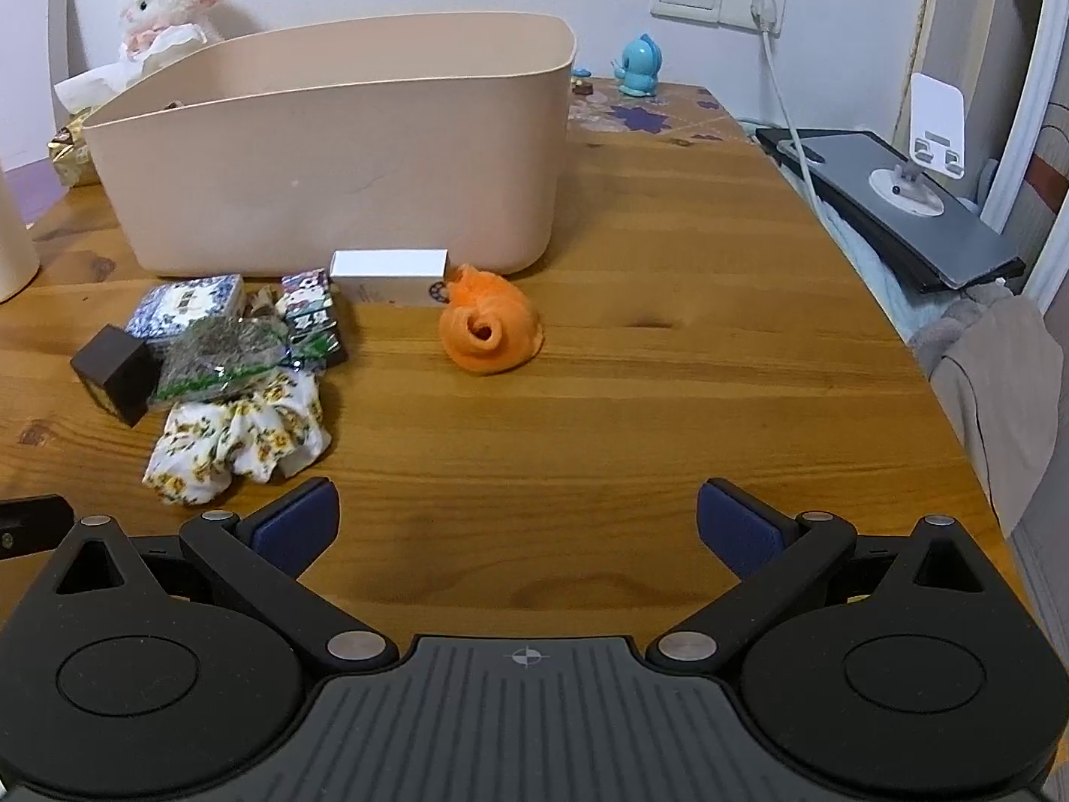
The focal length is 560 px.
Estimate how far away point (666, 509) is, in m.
0.20
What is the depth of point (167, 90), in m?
0.32
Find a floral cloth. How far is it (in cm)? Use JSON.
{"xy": [256, 434], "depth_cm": 20.3}
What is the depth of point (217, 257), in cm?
28.9
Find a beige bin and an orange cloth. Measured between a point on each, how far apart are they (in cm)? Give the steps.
Beige bin: pixel (389, 132), depth ≈ 23.3 cm
Orange cloth: pixel (489, 329), depth ≈ 25.0 cm
Gap across the image ≈ 9.9 cm
Depth gap = 25.0 − 23.3 = 1.7 cm
Distance = √(gap across the image² + depth gap²) = √(9.9² + 1.7²) = 10.0 cm
